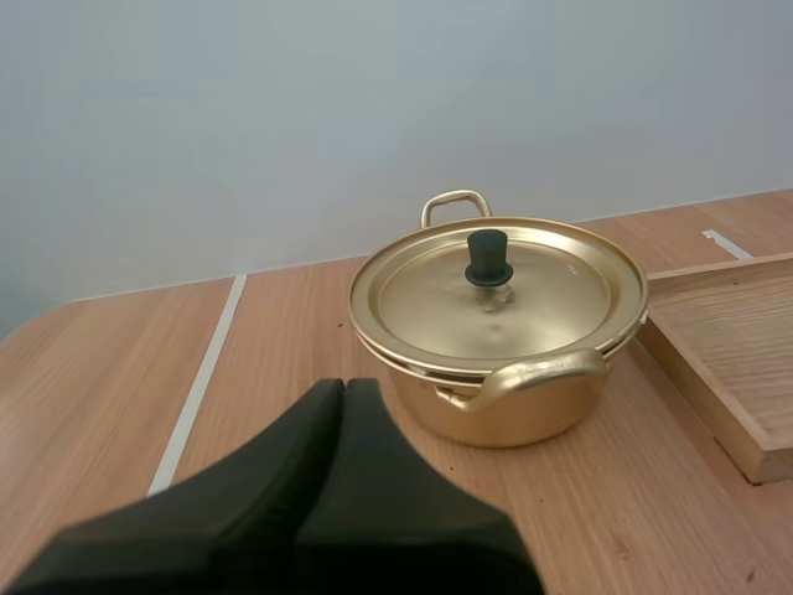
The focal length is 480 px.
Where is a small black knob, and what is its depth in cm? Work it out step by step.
Pixel: (488, 269)
Edge pixels: (488, 229), (488, 285)
Apparent size = 285 - 229 = 56 px
Real size ≈ 3.2 cm
Distance from the camera = focal length × real size / apparent size = 480 × 3.2 / 56 = 27.4 cm
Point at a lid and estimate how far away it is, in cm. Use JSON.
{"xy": [468, 296], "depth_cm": 27.2}
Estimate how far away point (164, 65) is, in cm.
39.0
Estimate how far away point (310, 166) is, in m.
0.444
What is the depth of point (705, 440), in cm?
25.9
